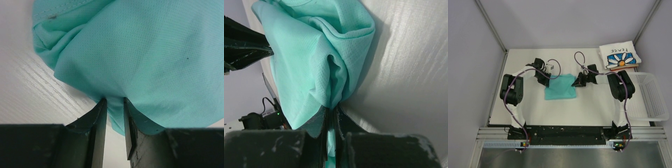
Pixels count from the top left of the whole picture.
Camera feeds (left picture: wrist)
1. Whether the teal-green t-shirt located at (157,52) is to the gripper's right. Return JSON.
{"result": true}
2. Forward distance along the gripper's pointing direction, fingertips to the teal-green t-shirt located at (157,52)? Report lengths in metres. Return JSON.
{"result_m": 0.023}
